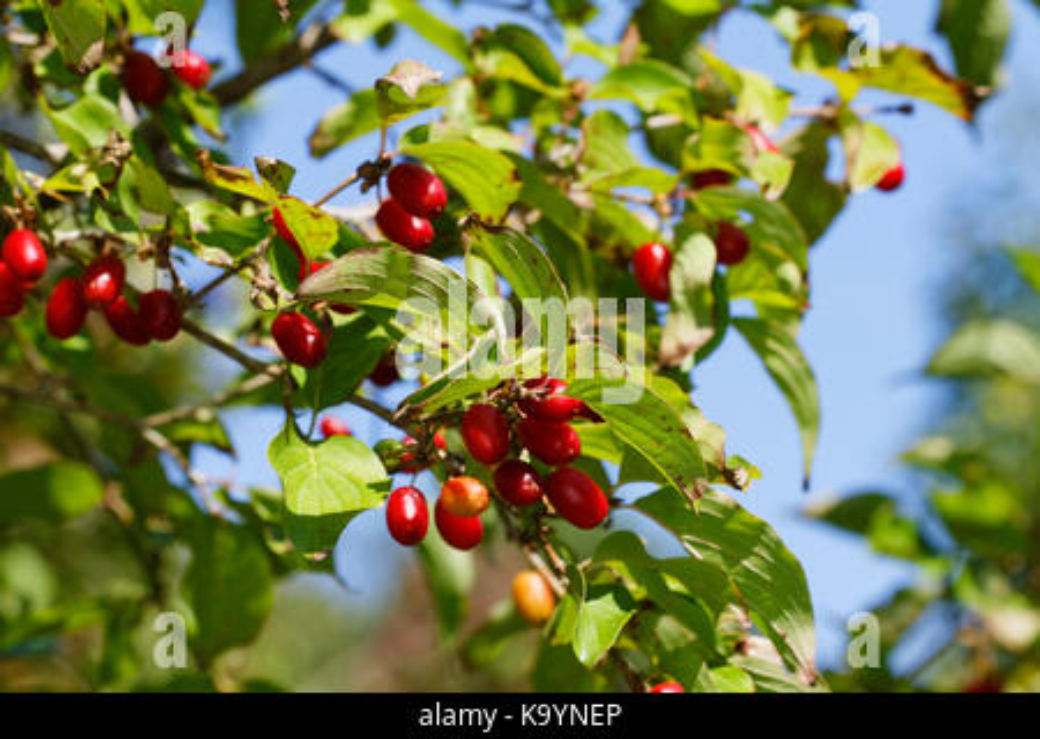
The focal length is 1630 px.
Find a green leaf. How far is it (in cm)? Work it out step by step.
Position in the image: (747, 569)
Endpoints: (671, 490), (814, 677)
Span in the image = sqrt((814 - 671)^2 + (677 - 490)^2) = 235 px
Real span: about 6.0 cm
Depth = focal length * real span / span in the image = 1630 * 6.0 / 235 = 41.6 cm
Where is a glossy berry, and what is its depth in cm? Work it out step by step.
Position in the image: (576, 497)
Endpoints: (551, 474), (602, 520)
Span in the image = sqrt((602 - 551)^2 + (520 - 474)^2) = 69 px
Real span: about 1.7 cm
Depth = focal length * real span / span in the image = 1630 * 1.7 / 69 = 40.2 cm
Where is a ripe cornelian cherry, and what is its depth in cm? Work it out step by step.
Position in the image: (551, 400)
Endpoints: (525, 386), (581, 412)
Span in the image = sqrt((581 - 525)^2 + (412 - 386)^2) = 62 px
Real span: about 1.5 cm
Depth = focal length * real span / span in the image = 1630 * 1.5 / 62 = 39.4 cm
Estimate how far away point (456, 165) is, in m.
0.440
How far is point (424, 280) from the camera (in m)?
0.388
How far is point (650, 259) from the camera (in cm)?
47.9
